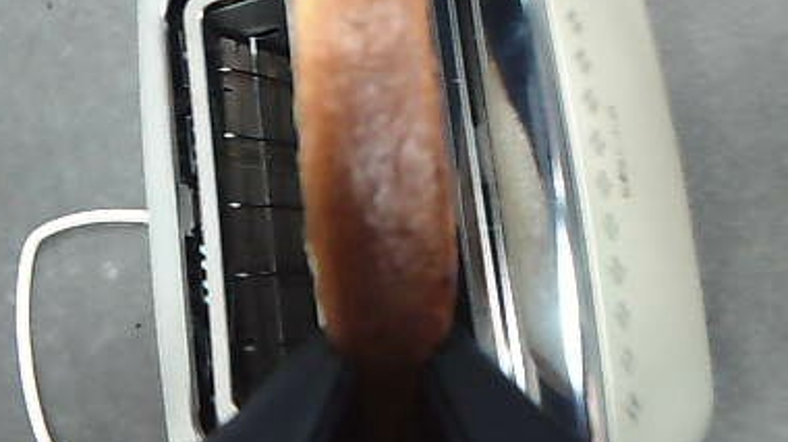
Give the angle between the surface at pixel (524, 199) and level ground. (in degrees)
7
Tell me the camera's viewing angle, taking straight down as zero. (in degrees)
29
